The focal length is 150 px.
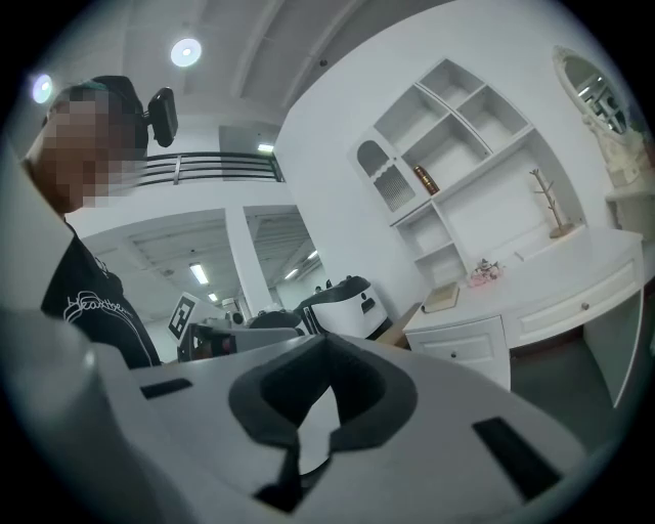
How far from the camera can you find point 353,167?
39.61 inches

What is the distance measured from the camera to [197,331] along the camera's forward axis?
13.9 cm

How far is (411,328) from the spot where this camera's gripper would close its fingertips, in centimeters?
65.5

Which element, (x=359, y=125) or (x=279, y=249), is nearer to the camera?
(x=359, y=125)

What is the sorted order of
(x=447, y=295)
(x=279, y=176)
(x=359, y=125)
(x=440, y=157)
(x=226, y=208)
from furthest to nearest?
(x=279, y=176) > (x=226, y=208) > (x=359, y=125) > (x=440, y=157) > (x=447, y=295)

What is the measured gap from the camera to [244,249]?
1.507 meters

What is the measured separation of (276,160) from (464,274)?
3.074 m

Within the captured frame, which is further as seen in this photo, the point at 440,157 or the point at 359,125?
the point at 359,125

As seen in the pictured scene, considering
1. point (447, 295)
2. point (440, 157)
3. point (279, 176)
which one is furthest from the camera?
point (279, 176)

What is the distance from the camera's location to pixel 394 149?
762mm

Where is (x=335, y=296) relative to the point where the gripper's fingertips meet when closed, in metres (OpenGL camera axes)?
(0.060, -0.192, -0.930)

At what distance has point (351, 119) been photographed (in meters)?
1.153

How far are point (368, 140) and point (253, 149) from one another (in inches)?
129.85

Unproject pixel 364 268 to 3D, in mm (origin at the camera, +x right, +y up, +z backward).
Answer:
(362, -80, -1463)

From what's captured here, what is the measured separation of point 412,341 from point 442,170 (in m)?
1.027

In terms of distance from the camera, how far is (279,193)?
2.064 meters

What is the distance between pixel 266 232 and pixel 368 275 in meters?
2.222

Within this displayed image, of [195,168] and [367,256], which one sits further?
[195,168]

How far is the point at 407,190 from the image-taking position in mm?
787

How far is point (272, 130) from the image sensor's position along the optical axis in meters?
3.193

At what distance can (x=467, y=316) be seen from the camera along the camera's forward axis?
0.418 meters

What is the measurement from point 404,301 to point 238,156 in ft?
10.658

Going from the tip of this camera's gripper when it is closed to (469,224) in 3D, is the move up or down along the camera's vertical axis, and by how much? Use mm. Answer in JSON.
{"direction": "up", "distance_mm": 275}

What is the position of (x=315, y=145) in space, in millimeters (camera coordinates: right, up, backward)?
(-139, 1372, -1595)

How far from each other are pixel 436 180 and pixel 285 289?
5.832m

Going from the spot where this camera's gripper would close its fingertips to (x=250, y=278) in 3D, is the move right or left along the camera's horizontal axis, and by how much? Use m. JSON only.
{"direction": "left", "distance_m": 0.756}

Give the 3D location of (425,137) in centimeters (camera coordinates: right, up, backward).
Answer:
(54.8, 68.9, -64.1)
